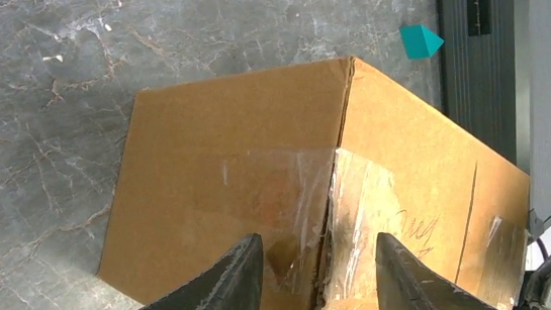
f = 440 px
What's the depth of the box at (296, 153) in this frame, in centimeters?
about 15.3 cm
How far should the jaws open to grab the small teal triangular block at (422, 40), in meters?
about 0.039 m
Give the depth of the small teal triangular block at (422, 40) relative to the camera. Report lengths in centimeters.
about 43.3 cm
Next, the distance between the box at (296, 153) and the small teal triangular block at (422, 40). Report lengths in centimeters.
about 32.8 cm
